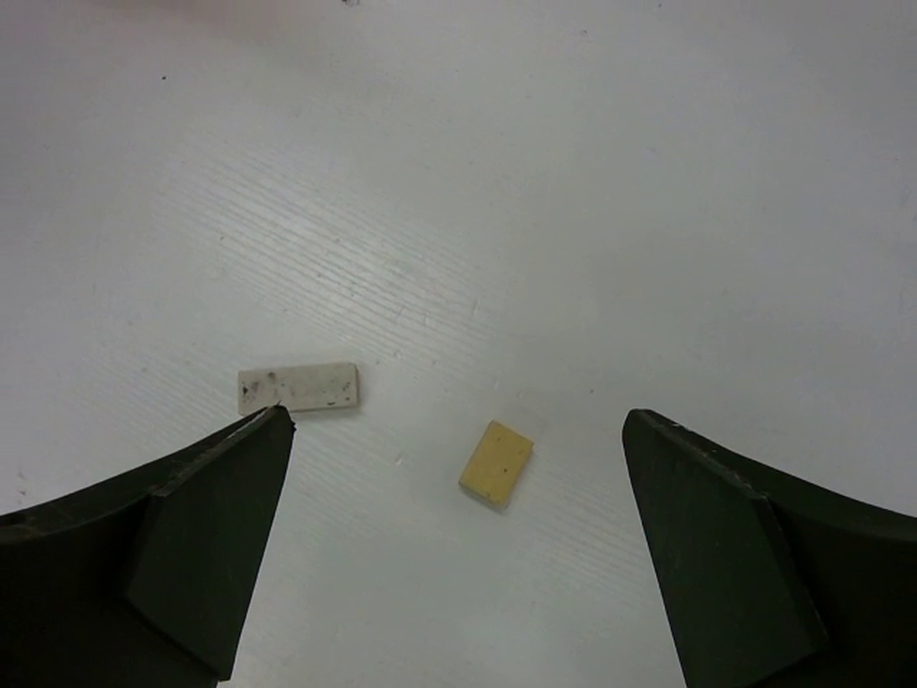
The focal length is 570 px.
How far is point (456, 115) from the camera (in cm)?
30.9
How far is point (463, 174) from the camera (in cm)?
30.0
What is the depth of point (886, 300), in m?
0.294
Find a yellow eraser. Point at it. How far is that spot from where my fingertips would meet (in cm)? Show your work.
Where the fingertips would meet: at (453, 421), depth ≈ 14.9 cm
Yellow eraser: at (502, 455), depth ≈ 25.3 cm
Ahead = object depth - fingertip depth = 25.3 - 14.9 = 10.4 cm
Right of the fingertips ≈ 2.2 cm
Down from the fingertips ≈ 3.0 cm
Total distance = √(ahead² + right² + down²) = √(10.4² + 2.2² + 3.0²) = 11.0 cm
